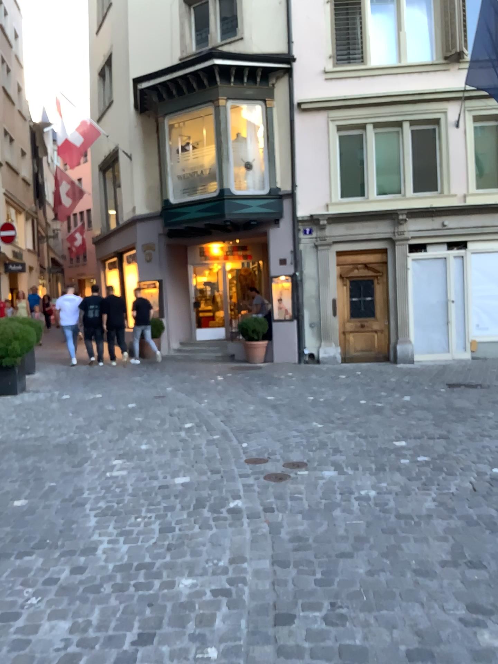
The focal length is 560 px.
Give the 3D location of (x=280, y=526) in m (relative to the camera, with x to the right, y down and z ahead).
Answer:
(0.18, 1.13, 3.12)

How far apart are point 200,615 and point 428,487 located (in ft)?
6.44

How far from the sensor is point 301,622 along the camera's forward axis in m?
2.18

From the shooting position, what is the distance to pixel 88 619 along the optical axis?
7.32 ft

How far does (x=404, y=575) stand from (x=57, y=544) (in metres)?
1.78

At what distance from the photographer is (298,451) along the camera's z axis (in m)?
4.67

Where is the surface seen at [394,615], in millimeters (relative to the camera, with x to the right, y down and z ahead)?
(574, 1138, 2193)

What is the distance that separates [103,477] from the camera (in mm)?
4121

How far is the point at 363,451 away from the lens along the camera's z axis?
15.1ft

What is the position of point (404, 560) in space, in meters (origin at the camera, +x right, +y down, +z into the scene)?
(0.74, 1.12, 2.64)

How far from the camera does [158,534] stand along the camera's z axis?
3066 mm

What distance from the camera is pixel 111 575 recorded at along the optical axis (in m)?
2.60

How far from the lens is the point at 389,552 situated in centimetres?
273

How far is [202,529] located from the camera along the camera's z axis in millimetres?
3121
